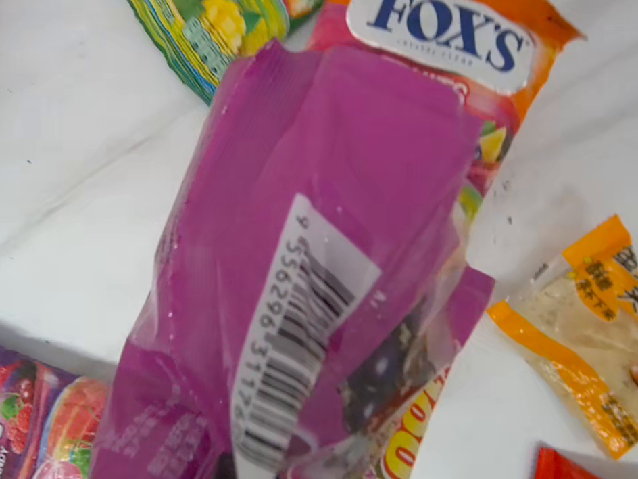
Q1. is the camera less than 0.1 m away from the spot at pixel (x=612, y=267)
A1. No

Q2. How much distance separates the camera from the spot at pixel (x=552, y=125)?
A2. 0.284 m

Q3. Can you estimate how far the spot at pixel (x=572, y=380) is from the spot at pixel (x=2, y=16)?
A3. 0.388 m

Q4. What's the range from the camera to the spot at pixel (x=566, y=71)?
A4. 0.286 m

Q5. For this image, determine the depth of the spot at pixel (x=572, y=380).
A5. 0.257 m

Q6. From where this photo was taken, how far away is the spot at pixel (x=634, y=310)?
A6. 0.249 m

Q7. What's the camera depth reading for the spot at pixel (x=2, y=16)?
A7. 0.262 m

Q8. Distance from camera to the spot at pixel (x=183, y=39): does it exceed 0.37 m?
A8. No

